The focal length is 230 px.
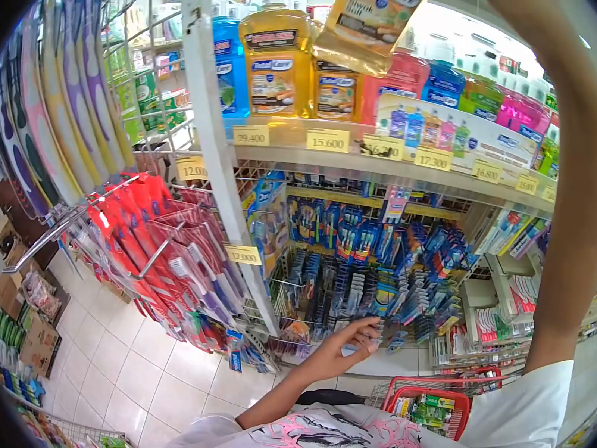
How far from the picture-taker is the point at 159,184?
8.83 inches

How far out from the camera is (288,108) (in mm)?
263

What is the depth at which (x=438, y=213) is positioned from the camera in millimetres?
727

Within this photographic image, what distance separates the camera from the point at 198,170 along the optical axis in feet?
0.76

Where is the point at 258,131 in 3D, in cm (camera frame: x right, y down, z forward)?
(-5.3, -11.9, 27.8)

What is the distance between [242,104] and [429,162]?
0.26 meters

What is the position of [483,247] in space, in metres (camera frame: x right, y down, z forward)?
(0.498, 0.066, 0.470)

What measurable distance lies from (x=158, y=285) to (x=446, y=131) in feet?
1.39

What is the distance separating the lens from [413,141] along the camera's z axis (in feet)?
0.78

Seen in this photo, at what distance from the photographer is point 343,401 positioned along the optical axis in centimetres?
51.8

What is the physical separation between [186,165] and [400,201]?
521mm

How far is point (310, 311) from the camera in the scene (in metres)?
1.23

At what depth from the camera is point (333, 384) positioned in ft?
4.13

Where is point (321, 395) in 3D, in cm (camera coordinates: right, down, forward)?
(5.6, 49.8, 52.4)

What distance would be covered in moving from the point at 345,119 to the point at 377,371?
149.0 centimetres

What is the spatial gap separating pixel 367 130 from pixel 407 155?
57 millimetres

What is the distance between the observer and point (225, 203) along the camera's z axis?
0.24 meters
